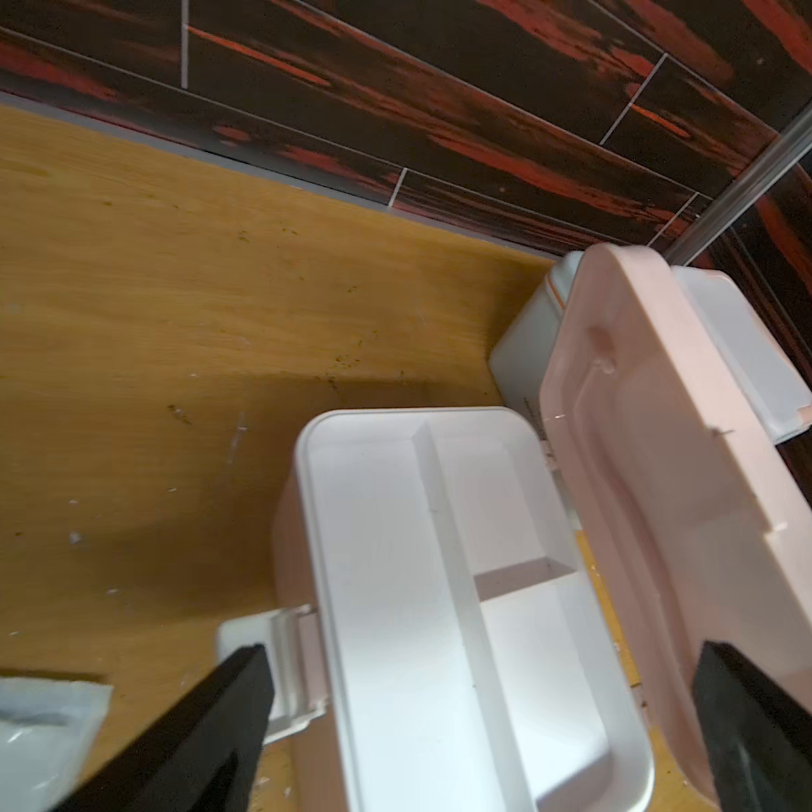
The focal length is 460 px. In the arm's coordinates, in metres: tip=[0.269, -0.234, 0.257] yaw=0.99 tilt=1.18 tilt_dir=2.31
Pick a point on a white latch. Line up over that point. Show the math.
White latch: pixel (285, 630)
Where the gripper would land: (313, 720)
Error right in the picture ~ -0.018 m
Error up in the picture ~ 0.031 m
Picture right, in the arm's axes = (cos(yaw), sin(yaw)) = (cos(0.99), sin(0.99)) = (0.549, 0.836)
Picture up, in the arm's axes = (-sin(yaw), cos(yaw)) = (-0.836, 0.549)
Move = error right * picture right + error up * picture up = -0.018 * (0.549, 0.836) + 0.031 * (-0.836, 0.549) = (-0.036, 0.002) m
New position = tip + move = (0.269, -0.234) + (-0.036, 0.002) = (0.233, -0.232) m
Distance to move = sqrt((-0.036)**2 + 0.002**2) = 0.036 m
Lined up before moving (within 0.02 m)? 0.036 >= 0.02, so no
